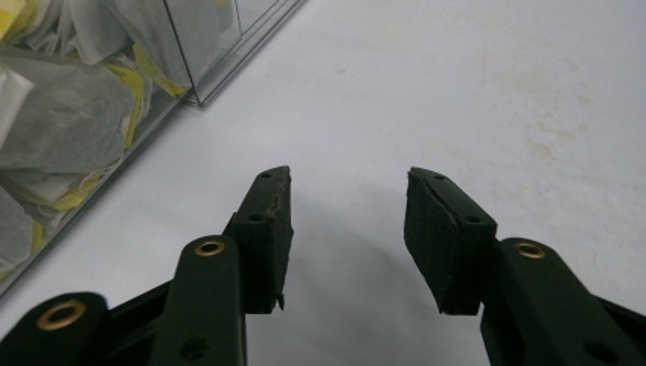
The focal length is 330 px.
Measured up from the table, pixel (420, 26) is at 0.0cm.
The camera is 11.1cm above the table.
